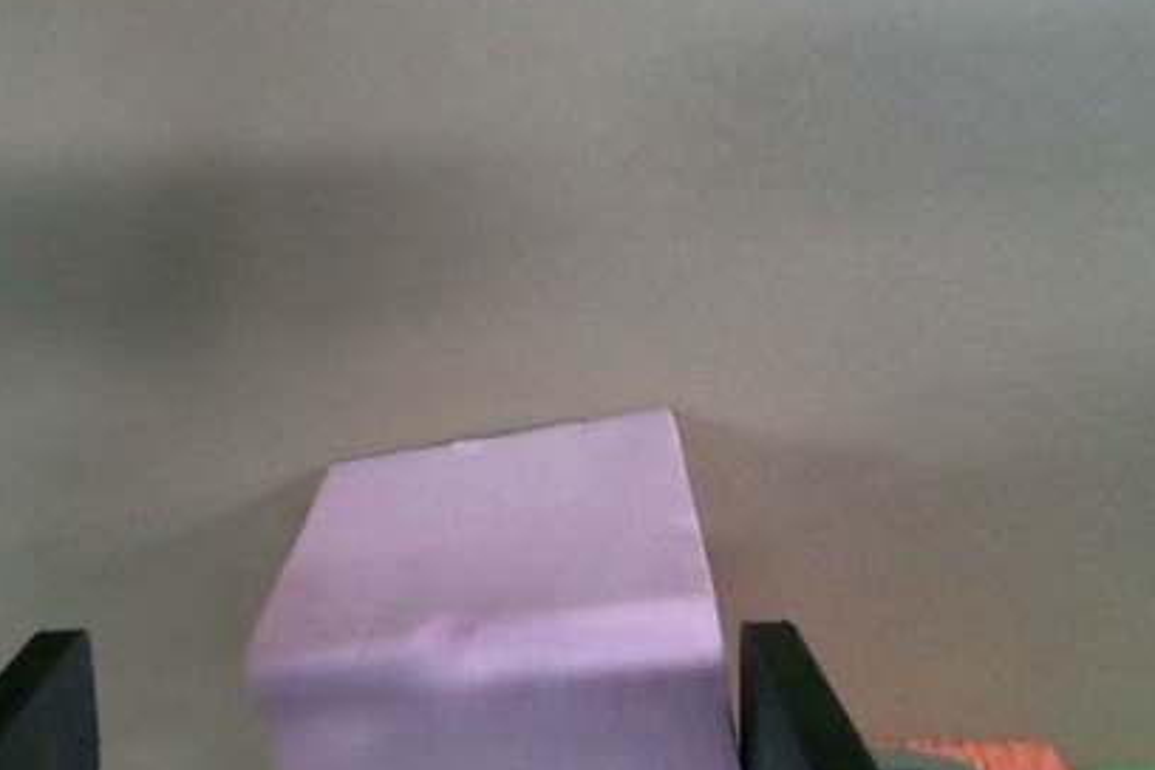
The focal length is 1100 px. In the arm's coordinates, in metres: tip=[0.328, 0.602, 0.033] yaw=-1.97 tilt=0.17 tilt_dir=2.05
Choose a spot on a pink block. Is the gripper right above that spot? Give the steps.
Pink block: at (499, 689)
Going straight down, the gripper lands at: (421, 638)
Offset right in the picture ≈ 0.014 m
Offset up in the picture ≈ 0.008 m, after correcting for the viewing angle (in raw pixels, the point is below the landing spot)
Picture right, in the arm's axes = (cos(yaw), sin(yaw)) = (cos(-1.97), sin(-1.97)) = (-0.389, -0.921)
Picture up, in the arm's axes = (-sin(yaw), cos(yaw)) = (0.921, -0.389)
Move = offset right × picture right + offset up × picture up = 0.014 × (-0.389, -0.921) + 0.008 × (0.921, -0.389) = (0.002, -0.016) m
Goal = tip + move = (0.328, 0.602) + (0.002, -0.016) = (0.330, 0.586) m
Distance to move = √(0.002² + (-0.016)²) = 0.016 m
Lined up (within 0.02 m)? 0.016 < 0.02, so yes
